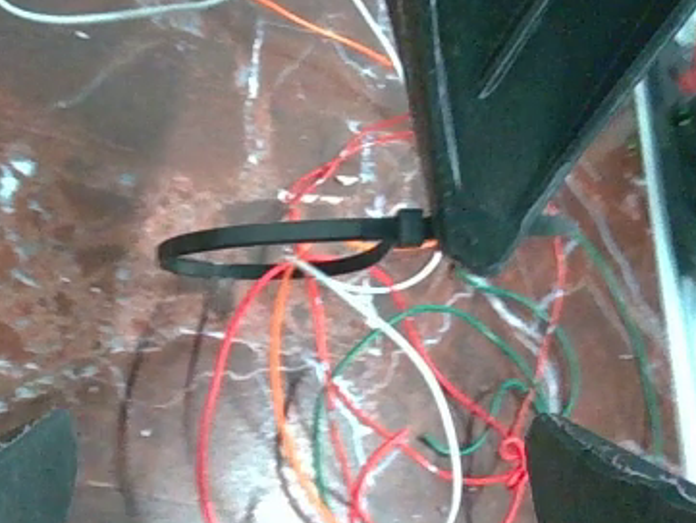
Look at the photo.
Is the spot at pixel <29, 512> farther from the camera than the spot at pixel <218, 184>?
No.
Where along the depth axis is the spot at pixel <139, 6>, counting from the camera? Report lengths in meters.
0.26 m.
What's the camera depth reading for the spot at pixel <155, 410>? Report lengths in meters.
0.20 m.
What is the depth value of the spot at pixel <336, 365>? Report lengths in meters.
0.24 m.
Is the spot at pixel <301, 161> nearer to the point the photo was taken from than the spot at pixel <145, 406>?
No.
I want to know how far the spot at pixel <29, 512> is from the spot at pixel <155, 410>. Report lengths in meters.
0.08 m.
